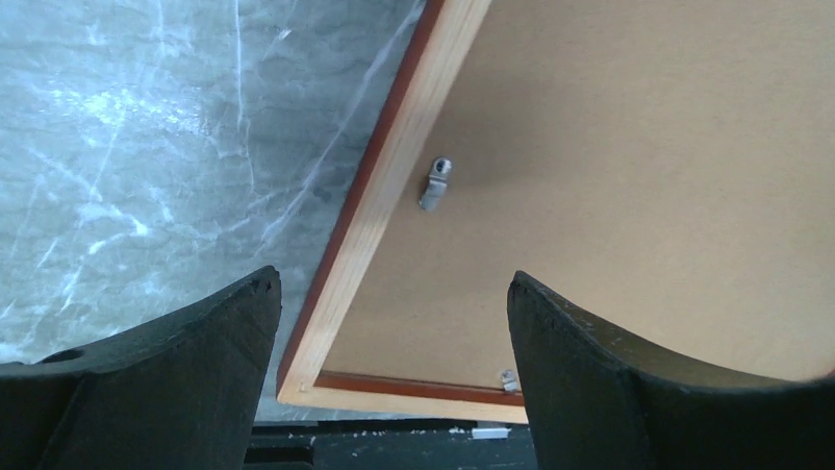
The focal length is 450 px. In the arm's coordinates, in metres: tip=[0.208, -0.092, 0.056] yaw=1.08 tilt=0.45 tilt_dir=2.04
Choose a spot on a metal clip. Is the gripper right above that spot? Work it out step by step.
Metal clip: pixel (439, 173)
Spot straight below the gripper: (371, 220)
Error right in the picture ≈ 0.030 m
Error up in the picture ≈ 0.015 m
Picture right, in the arm's axes = (cos(yaw), sin(yaw)) = (cos(1.08), sin(1.08)) = (0.471, 0.882)
Picture up, in the arm's axes = (-sin(yaw), cos(yaw)) = (-0.882, 0.471)
Move = error right × picture right + error up × picture up = 0.030 × (0.471, 0.882) + 0.015 × (-0.882, 0.471) = (0.001, 0.034) m
Goal = tip + move = (0.208, -0.092) + (0.001, 0.034) = (0.209, -0.058) m
Distance to move = √(0.001² + 0.034²) = 0.034 m
Lined up (within 0.02 m)? 0.034 ≥ 0.02, so no
